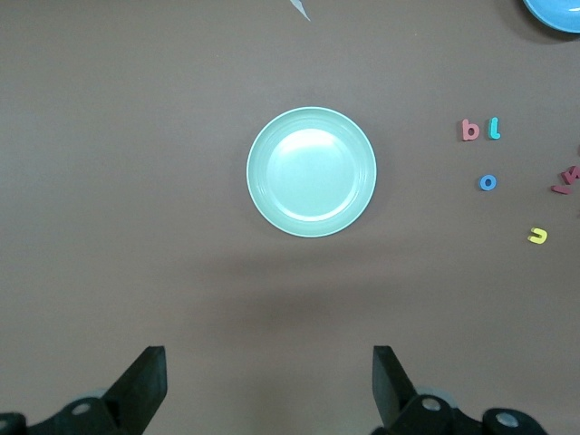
How far is the green plate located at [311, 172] displaced sideways from the gripper fingers?
a) right: 3.9 cm
b) left: 3.9 cm
Answer: a
How far does the hand have to reach forward to get level with the green plate?
a) 40.1 cm
b) 80.0 cm
Answer: a
